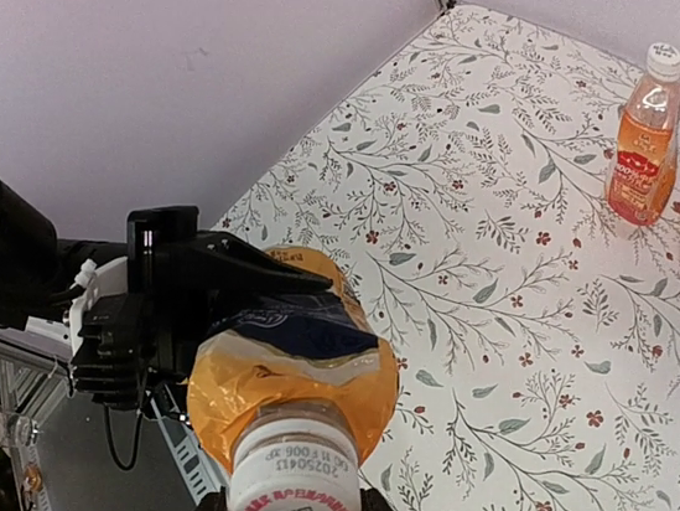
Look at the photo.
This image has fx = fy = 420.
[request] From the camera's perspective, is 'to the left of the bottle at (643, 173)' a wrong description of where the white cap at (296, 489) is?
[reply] no
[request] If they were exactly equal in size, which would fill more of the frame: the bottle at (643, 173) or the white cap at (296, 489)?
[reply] the white cap
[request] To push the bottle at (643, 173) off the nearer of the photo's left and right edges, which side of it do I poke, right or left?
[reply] left
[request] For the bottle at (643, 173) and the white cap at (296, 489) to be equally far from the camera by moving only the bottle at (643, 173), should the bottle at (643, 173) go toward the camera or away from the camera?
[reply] toward the camera
